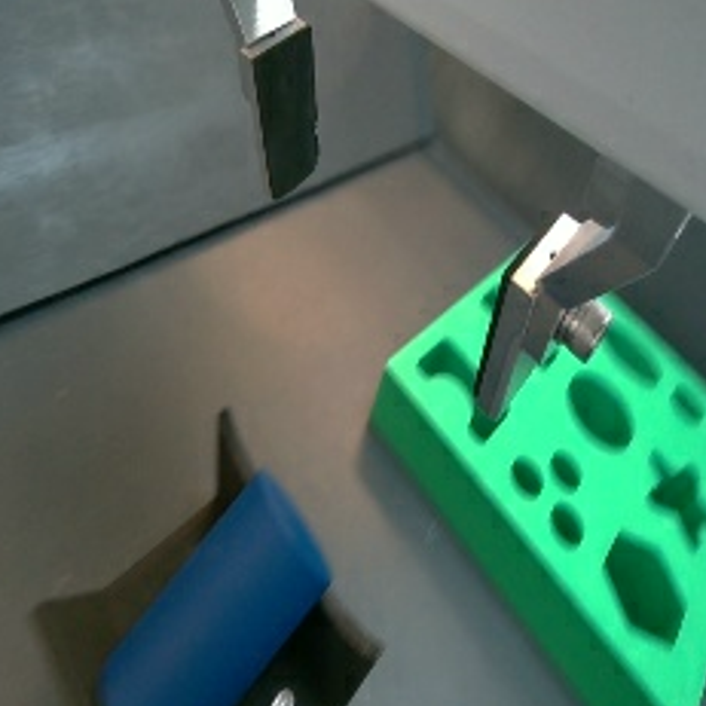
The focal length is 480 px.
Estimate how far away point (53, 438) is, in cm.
29.6
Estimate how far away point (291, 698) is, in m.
0.25
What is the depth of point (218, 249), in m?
0.41
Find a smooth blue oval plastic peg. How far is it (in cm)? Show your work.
Pixel: (261, 569)
Endpoints: (166, 591), (261, 667)
Apparent size = sqrt((261 - 166)^2 + (667 - 591)^2) = 122 px
Real size: about 5.1 cm
Depth = focal length * real size / apparent size = 480 * 5.1 / 122 = 20.1 cm
